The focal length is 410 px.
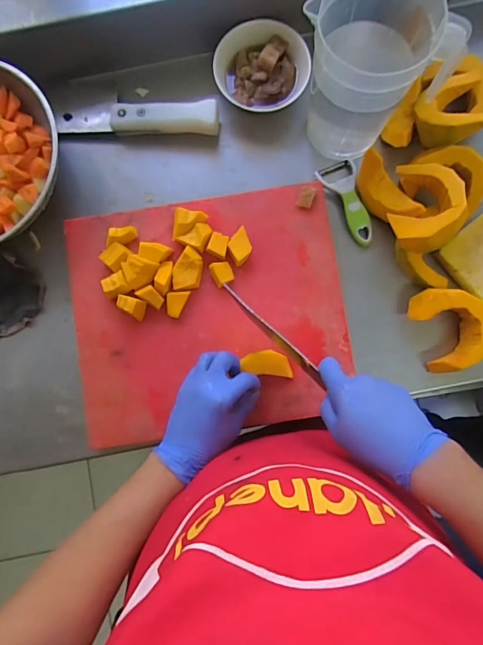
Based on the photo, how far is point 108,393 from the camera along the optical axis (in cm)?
58.7

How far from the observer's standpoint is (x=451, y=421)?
3.916 ft

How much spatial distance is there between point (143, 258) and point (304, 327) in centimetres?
25.0

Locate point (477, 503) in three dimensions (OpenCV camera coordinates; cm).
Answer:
(20.5, 15.7, 35.2)

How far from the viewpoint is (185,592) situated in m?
0.216

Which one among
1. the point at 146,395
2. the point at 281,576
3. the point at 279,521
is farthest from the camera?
the point at 146,395

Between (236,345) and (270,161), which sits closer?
(236,345)

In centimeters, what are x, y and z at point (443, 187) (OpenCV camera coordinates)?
(27.4, -18.3, 54.8)

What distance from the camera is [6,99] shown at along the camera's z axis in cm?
59.6

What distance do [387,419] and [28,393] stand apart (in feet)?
1.690

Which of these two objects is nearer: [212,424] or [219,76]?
[212,424]

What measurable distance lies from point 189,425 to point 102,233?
314 mm

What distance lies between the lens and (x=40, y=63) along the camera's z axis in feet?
1.986

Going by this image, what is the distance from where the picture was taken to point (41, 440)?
2.015ft

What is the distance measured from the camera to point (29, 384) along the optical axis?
0.620m

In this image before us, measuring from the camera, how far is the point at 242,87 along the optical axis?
0.615 metres

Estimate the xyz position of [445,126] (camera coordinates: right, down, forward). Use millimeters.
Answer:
(281, -269, 558)

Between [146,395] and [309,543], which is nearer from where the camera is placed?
[309,543]

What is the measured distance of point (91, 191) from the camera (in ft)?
2.096

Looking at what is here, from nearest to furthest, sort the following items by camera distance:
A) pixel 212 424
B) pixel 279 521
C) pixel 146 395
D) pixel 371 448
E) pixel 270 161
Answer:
1. pixel 279 521
2. pixel 371 448
3. pixel 212 424
4. pixel 146 395
5. pixel 270 161

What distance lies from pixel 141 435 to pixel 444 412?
115.9 centimetres

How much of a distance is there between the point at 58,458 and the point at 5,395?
0.128 metres

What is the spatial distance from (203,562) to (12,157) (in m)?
0.583
